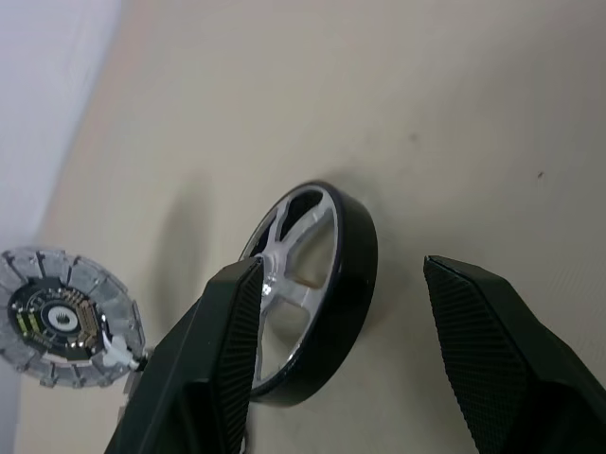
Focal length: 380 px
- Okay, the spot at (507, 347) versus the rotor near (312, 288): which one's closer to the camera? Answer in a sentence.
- Between the spot at (507, 347) and the rotor near (312, 288), the lens is nearest to the spot at (507, 347).
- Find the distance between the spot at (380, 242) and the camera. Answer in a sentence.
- The distance between the lens and the spot at (380, 242) is 5.3in.
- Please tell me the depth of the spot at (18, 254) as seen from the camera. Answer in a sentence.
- Relative to the camera, the spot at (18, 254) sits at a depth of 7.2in.
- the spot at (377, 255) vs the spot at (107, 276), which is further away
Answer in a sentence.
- Looking at the spot at (377, 255) and the spot at (107, 276), the one further back is the spot at (107, 276).
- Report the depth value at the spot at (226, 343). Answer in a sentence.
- The camera is separated from the spot at (226, 343) by 2.5in.
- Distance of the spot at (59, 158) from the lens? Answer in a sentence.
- The range from the camera to the spot at (59, 158) is 26.8in.
